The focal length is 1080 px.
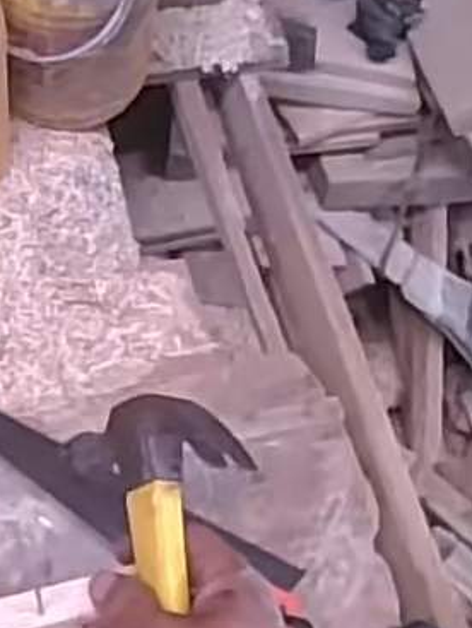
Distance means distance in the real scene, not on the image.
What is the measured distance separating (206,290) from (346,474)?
0.625m

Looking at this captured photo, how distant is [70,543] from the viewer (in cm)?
78.5

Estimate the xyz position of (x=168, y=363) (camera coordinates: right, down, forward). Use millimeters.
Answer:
(-58, 42, 914)

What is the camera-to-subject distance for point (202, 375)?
885 mm

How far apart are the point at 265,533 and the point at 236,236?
0.329 meters

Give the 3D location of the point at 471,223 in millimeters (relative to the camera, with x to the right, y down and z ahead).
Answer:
(321, -124, 1548)

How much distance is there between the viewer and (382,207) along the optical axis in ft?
4.724

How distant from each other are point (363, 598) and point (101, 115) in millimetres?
499

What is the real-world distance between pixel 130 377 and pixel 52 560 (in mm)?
184

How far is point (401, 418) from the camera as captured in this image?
1.618 m

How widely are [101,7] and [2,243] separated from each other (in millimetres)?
219

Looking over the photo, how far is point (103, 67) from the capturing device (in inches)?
37.93

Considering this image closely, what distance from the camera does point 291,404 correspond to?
2.804 feet

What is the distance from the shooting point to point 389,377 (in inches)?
63.09

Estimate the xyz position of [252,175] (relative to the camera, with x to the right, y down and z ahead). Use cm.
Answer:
(1.5, -14.3, 113.4)

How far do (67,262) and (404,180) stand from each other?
587 millimetres

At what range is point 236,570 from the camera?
1.678ft

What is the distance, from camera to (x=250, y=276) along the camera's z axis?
101.2 cm
